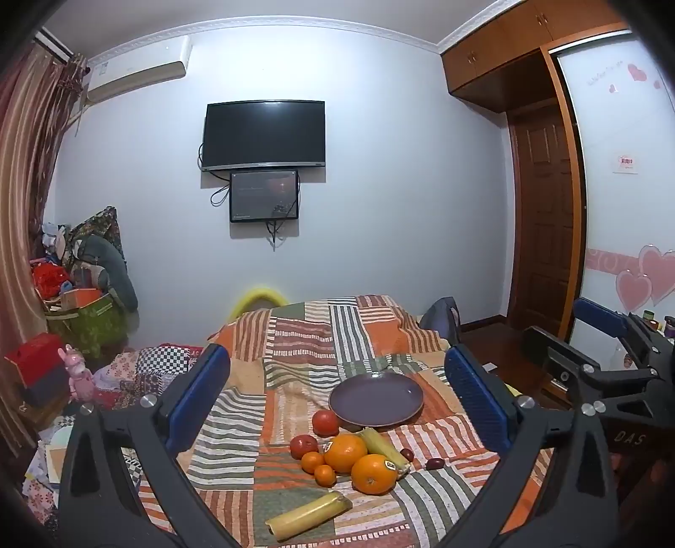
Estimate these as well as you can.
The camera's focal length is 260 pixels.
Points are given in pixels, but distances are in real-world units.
(1) How distant is the point at (168,381) from the point at (317,55)? No need to be exact.
Solution: about 2.1 meters
(2) Is the camera closer to the point at (168,381) than to the point at (488,205)? Write 1 for yes and 0 for no.
Solution: 1
(3) Need to know the nearer one: the point at (416,485) or the point at (317,55).
Solution: the point at (416,485)
(4) Please tell me the depth of the point at (292,146) as seen from the camera. No need to be exact.
Solution: about 1.4 meters
(5) What's the range from the camera to the point at (473,329)? No need to be exact.
Solution: about 2.1 meters
(6) What's the distance from my viewpoint to the point at (255,64)? No need to be exact.
Solution: about 1.2 meters
(7) Roughly how far is the point at (292,146) from the point at (416,485) in the actual scene? No need to be exact.
Solution: about 1.6 meters
